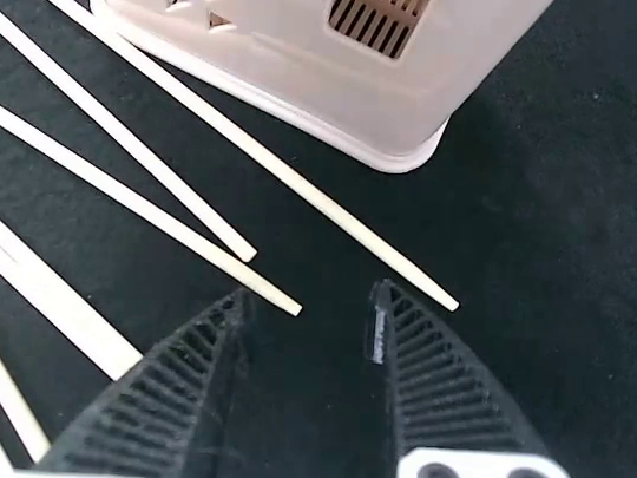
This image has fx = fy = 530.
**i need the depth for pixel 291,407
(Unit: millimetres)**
172 millimetres

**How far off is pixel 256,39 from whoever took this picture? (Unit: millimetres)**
164 millimetres

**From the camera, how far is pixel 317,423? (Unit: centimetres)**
17.2 centimetres

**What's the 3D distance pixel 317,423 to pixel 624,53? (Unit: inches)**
7.4 inches

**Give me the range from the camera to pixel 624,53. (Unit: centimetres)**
22.2 centimetres

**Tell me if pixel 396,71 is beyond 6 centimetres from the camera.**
Yes

